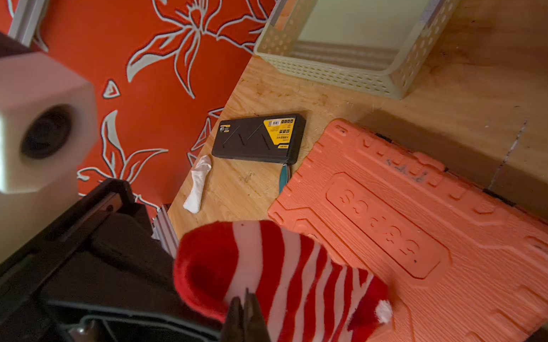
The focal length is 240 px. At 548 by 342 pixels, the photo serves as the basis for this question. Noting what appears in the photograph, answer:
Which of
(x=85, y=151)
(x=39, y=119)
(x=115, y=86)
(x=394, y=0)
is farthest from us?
(x=115, y=86)

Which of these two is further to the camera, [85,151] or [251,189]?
[251,189]

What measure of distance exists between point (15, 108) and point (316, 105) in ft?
1.461

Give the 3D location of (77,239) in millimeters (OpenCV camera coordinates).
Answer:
(-95, 31, 104)

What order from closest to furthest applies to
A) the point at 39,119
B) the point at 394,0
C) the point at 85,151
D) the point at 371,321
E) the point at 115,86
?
the point at 39,119 → the point at 85,151 → the point at 371,321 → the point at 394,0 → the point at 115,86

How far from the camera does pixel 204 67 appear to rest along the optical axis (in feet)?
2.063

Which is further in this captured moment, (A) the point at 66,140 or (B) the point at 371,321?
(B) the point at 371,321

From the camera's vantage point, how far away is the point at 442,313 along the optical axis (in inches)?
9.40

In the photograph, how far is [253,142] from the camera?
508mm

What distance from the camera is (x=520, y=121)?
293 millimetres

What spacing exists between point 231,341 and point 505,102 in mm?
378

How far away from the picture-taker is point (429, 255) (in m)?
0.257

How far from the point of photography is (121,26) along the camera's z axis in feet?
1.575

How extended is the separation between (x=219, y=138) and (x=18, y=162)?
53.2cm

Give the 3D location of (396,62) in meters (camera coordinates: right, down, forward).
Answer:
(0.143, -0.120, 0.306)

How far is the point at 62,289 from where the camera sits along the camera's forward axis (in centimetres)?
9.0

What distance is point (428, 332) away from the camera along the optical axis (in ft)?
0.788

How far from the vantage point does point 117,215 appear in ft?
0.402

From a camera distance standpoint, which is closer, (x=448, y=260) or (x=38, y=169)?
(x=38, y=169)

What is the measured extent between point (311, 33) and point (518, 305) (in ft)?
1.629

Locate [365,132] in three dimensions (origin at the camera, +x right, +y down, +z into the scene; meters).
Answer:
(0.118, -0.048, 0.333)

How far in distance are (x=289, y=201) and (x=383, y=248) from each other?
0.453 ft

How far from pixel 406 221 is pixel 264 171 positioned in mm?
281
